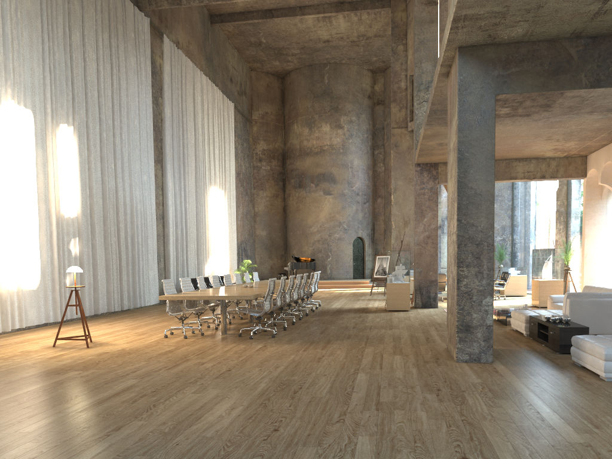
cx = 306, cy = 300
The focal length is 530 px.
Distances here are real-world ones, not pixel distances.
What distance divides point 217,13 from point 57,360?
19.2 metres

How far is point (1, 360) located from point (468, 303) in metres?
6.31

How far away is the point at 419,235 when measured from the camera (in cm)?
1406

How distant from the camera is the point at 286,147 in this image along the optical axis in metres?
29.2

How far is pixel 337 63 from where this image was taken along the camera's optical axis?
27208 millimetres

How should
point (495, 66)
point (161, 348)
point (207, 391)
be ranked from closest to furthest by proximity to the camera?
1. point (207, 391)
2. point (495, 66)
3. point (161, 348)

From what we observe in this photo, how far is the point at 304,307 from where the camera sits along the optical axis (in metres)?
14.9

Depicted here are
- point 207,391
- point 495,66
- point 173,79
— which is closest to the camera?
point 207,391

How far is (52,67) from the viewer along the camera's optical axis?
1126 cm

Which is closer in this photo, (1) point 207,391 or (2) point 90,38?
(1) point 207,391

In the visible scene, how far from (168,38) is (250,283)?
32.2 feet

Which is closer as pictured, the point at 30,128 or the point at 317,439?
the point at 317,439

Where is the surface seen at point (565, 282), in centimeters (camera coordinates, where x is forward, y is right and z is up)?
(1749, 863, 58)

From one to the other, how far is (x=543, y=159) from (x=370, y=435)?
12.0 meters

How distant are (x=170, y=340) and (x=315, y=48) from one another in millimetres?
20948

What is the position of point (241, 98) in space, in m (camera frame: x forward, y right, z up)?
(26.20, -3.23, 10.06)

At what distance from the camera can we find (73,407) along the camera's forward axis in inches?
188

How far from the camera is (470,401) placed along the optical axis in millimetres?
4762

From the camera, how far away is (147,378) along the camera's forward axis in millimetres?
5983

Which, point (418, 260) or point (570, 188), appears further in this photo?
point (570, 188)

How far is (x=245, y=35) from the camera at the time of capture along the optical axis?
23.8 meters

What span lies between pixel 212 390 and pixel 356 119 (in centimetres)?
2501

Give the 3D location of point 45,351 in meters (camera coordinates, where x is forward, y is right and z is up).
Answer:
(7.94, -3.93, -0.77)
